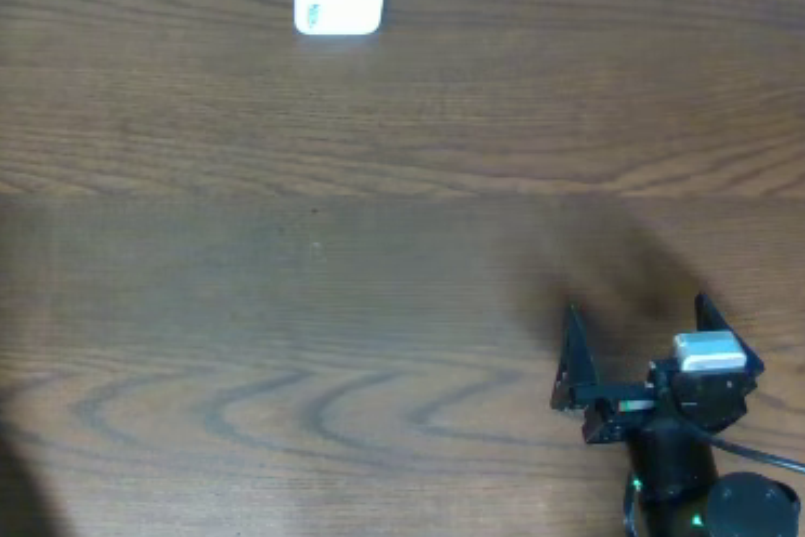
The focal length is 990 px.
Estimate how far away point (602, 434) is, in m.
0.724
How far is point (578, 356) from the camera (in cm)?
71.8
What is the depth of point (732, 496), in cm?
60.0
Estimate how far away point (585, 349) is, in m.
0.722
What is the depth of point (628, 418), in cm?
69.1
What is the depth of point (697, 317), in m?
0.760
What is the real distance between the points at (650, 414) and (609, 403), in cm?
2.9
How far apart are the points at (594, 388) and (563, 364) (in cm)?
5.8
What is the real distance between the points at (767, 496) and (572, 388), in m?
0.144
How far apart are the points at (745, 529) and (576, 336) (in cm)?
18.4
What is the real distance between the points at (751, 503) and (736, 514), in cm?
1.2
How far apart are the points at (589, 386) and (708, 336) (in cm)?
12.7
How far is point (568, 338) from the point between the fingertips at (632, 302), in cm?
5.9
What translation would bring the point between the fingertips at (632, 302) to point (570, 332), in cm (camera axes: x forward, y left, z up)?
-1.5, 5.3, -2.2
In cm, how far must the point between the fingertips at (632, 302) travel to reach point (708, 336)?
6.2
